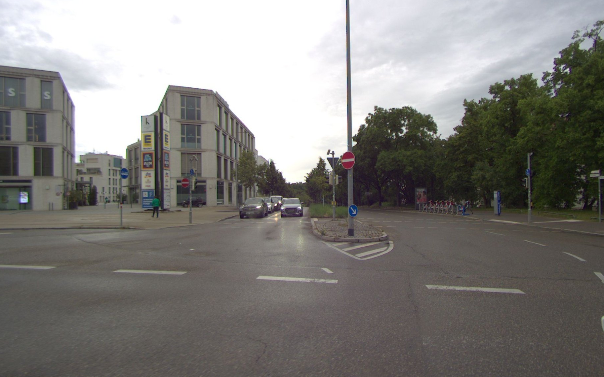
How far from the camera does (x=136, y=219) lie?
2094 centimetres

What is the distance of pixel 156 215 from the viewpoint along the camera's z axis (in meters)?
25.0

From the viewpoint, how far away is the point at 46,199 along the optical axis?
39.6 meters

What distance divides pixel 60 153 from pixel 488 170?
48.6m

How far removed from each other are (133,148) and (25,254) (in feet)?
223

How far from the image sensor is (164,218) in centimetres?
2216

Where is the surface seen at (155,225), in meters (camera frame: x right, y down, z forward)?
(-7.79, 1.89, 17.34)

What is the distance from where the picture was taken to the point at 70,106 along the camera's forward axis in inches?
2052

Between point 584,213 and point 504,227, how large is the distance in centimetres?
1014

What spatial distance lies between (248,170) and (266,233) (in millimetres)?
30747

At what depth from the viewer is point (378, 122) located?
4487 centimetres

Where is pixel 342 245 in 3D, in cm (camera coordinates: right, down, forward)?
(118, 158, 932)

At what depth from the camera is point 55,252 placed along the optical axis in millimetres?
8594

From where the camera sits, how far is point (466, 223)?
658 inches

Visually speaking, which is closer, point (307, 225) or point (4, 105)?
point (307, 225)

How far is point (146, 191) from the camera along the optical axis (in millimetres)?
33695

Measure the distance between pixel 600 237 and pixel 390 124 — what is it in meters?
31.9

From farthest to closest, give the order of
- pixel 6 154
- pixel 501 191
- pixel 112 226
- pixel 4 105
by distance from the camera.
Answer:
pixel 6 154
pixel 4 105
pixel 501 191
pixel 112 226

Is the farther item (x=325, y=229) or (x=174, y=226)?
(x=174, y=226)

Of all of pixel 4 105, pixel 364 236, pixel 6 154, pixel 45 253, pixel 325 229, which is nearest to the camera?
pixel 45 253

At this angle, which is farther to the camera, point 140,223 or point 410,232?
point 140,223

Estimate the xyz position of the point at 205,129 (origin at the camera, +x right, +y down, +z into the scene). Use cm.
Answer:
(-1402, -825, 4749)

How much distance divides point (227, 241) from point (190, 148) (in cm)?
3961
